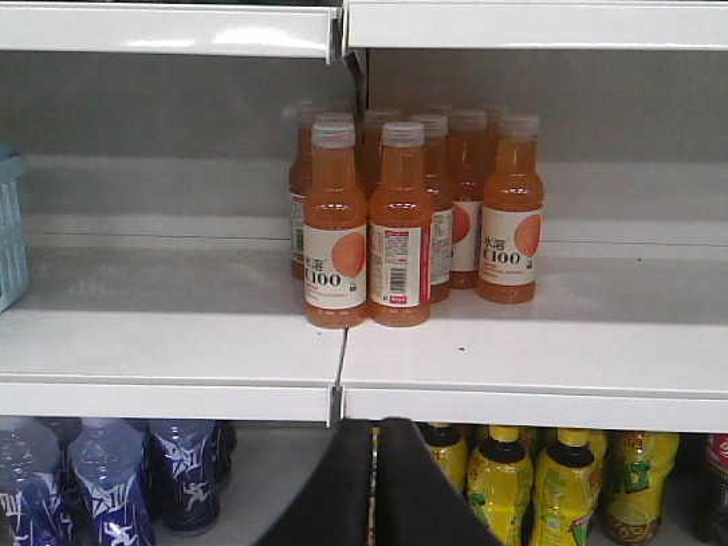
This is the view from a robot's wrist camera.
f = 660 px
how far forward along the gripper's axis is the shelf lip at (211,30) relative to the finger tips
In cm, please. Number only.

38.5

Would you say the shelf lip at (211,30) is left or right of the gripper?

left

